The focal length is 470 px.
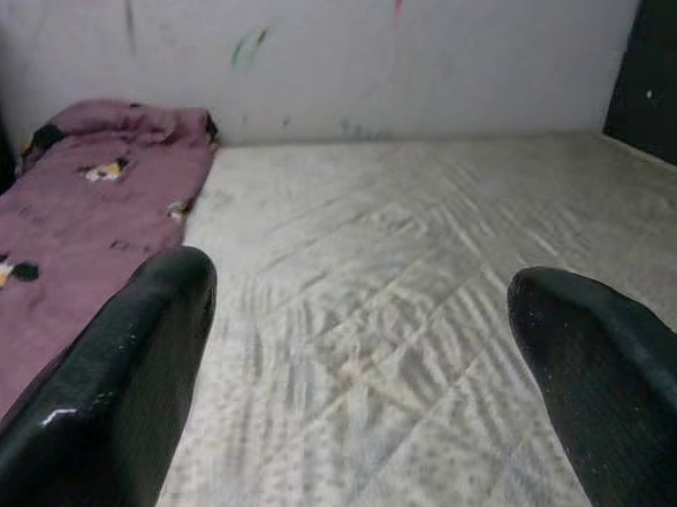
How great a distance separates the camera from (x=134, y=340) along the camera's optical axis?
0.215ft

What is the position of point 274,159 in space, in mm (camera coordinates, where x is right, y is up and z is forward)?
(-179, 262, 1292)

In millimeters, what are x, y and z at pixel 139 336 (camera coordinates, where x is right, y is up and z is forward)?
(-28, -12, 67)

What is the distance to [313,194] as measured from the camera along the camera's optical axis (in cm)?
108.8

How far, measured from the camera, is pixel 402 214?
997mm

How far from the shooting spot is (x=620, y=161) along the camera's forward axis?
128.9 cm

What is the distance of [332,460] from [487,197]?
0.770 m

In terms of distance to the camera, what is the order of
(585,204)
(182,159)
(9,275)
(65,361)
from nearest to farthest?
(65,361)
(9,275)
(585,204)
(182,159)

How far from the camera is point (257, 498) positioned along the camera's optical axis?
454 millimetres

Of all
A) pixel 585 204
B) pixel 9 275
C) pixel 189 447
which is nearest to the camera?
pixel 189 447

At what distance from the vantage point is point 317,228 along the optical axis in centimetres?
94.4

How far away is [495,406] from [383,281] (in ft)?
0.942

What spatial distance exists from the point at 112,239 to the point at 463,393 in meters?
0.661

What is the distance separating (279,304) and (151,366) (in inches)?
26.14

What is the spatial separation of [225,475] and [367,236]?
0.539 metres

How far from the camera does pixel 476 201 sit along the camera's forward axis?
3.479 feet

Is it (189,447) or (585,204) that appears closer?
(189,447)

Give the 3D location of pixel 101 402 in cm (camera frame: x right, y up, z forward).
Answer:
(-2.9, -1.9, 5.8)

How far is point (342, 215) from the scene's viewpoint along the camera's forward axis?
3.249ft

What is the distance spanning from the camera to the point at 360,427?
52.6cm

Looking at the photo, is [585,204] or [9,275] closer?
[9,275]

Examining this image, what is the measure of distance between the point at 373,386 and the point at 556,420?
50.9 centimetres
